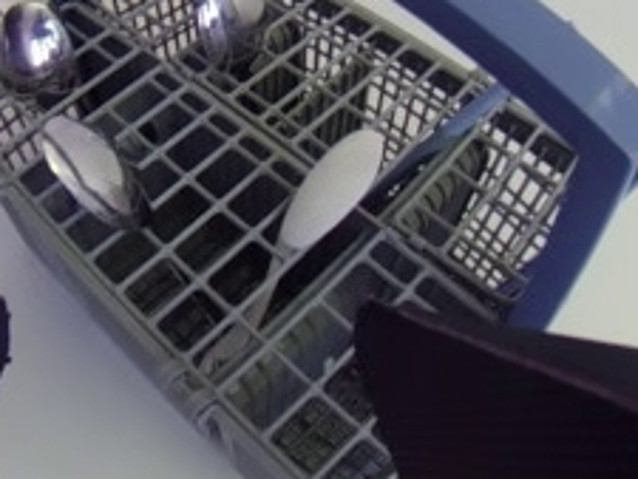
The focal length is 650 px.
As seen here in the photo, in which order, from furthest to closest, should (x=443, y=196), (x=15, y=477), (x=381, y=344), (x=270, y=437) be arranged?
(x=15, y=477)
(x=443, y=196)
(x=270, y=437)
(x=381, y=344)

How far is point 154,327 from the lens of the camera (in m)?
0.173

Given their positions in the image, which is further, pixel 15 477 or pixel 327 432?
pixel 15 477

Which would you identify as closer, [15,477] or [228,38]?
[228,38]

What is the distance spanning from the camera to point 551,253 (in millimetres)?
140

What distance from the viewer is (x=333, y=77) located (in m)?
0.226

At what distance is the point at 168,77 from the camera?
0.217 m

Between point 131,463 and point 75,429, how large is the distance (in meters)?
0.031

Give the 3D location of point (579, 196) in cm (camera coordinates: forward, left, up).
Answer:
(12.2, -5.3, 0.7)

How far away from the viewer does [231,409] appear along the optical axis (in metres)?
0.165

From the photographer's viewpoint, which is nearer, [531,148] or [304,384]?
[304,384]

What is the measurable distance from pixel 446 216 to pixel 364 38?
7.6 cm

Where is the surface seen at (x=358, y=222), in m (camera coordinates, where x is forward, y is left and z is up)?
(0.196, -0.012, 0.005)

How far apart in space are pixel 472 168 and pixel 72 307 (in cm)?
20.0

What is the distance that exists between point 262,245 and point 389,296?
1.59 inches

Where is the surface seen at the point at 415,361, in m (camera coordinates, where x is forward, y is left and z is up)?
(0.093, -0.014, -0.018)

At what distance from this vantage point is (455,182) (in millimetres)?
208

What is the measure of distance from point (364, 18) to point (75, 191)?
12.8 cm

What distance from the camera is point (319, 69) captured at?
8.97 inches

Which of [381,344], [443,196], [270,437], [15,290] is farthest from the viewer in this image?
[15,290]

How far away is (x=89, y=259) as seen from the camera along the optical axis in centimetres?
18.2

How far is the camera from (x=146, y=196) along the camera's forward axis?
0.193 metres

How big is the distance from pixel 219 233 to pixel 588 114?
11.9 centimetres
